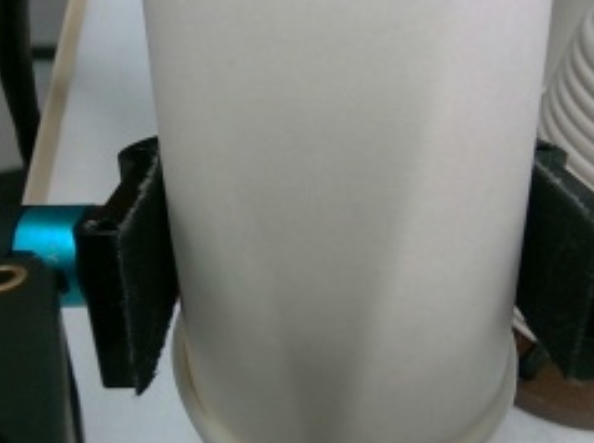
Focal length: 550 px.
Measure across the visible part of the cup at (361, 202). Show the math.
True size: about 5.4 cm
Endpoints: (169, 202), (525, 202)
Size in the image = 525 - 169 = 356 px
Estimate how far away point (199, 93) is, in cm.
7.2
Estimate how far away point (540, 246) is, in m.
0.092
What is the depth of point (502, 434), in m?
0.182
